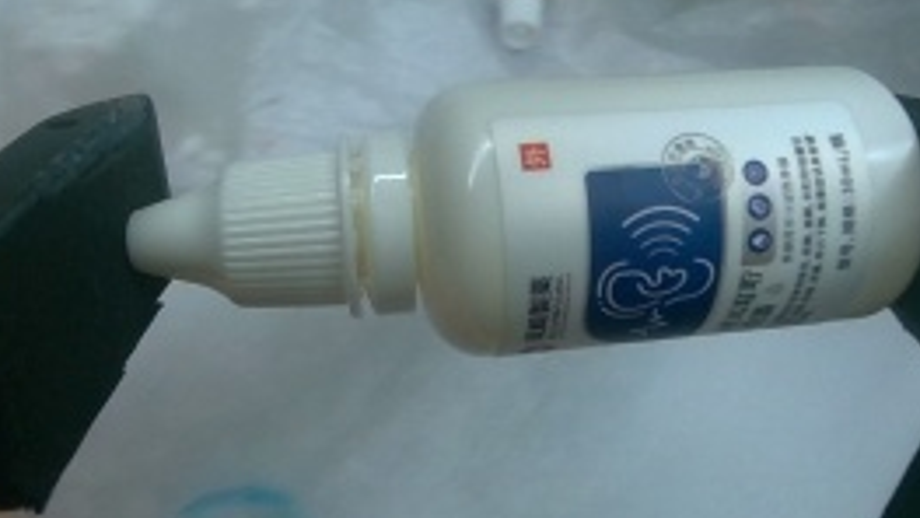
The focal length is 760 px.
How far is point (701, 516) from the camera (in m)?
0.19
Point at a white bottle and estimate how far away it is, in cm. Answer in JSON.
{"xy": [599, 211], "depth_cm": 7.0}
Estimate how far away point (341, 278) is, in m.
0.07
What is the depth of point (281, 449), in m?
0.19
